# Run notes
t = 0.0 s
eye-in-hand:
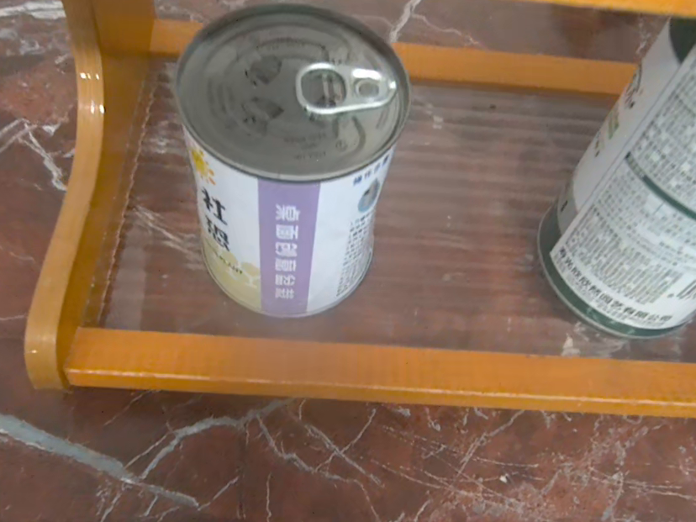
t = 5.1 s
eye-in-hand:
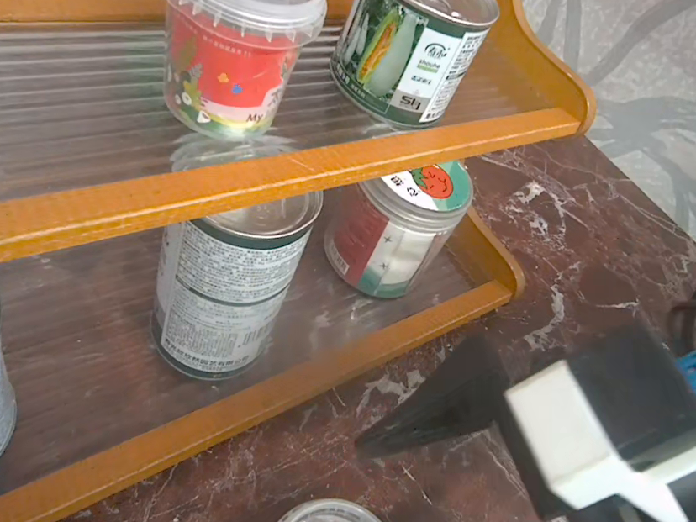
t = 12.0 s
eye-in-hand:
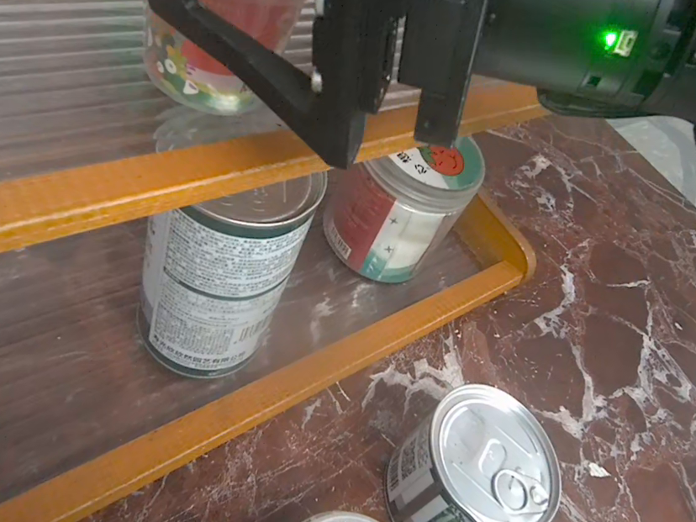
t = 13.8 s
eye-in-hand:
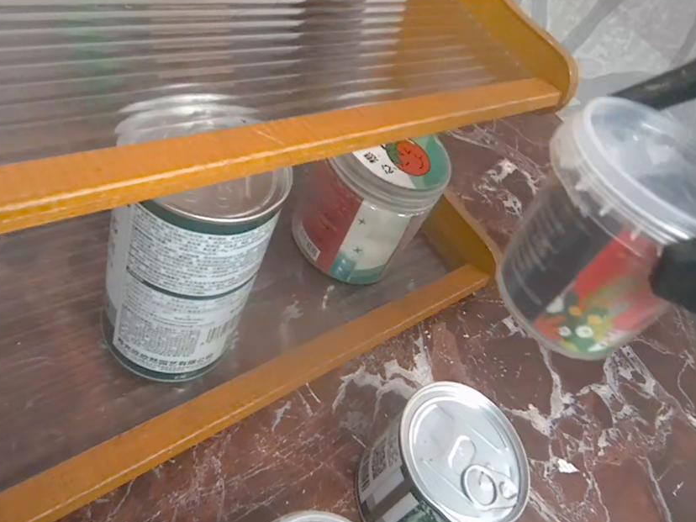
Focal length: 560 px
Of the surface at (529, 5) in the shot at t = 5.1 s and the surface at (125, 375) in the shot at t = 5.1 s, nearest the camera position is the surface at (125, 375) in the shot at t = 5.1 s.
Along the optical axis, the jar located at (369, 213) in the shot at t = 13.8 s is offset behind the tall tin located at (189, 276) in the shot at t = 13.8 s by 10.8 centimetres.
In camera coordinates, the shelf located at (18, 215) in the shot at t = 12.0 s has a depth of 16.4 centimetres.
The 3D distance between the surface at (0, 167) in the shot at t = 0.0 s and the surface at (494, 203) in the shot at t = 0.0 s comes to 24.4 centimetres.
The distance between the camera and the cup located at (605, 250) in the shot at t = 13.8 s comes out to 17.3 centimetres.
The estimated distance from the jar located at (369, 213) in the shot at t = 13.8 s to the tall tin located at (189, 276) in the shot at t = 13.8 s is 13.9 centimetres.
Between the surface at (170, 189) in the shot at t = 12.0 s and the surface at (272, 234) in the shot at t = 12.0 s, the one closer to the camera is the surface at (170, 189) in the shot at t = 12.0 s.
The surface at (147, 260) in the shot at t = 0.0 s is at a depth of 24.8 centimetres.
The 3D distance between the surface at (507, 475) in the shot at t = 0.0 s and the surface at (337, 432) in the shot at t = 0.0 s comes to 6.9 centimetres.
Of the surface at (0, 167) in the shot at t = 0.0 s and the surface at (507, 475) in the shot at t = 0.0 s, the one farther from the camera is the surface at (0, 167) in the shot at t = 0.0 s.
